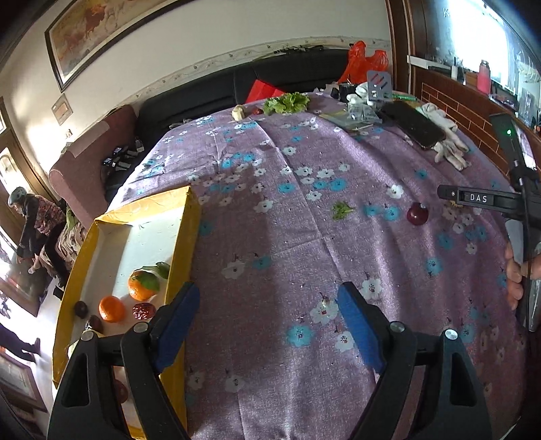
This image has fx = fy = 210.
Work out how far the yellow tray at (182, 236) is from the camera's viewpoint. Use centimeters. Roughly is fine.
Approx. 22 cm.

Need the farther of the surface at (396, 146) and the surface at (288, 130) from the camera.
The surface at (288, 130).

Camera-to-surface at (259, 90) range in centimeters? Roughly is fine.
Approx. 93 cm.

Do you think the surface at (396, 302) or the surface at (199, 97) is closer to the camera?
The surface at (396, 302).

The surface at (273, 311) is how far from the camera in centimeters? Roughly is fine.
Approx. 18 cm.

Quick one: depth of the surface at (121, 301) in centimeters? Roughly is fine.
Approx. 22 cm.

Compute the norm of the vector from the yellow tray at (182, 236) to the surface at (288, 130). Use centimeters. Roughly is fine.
Approx. 32 cm.

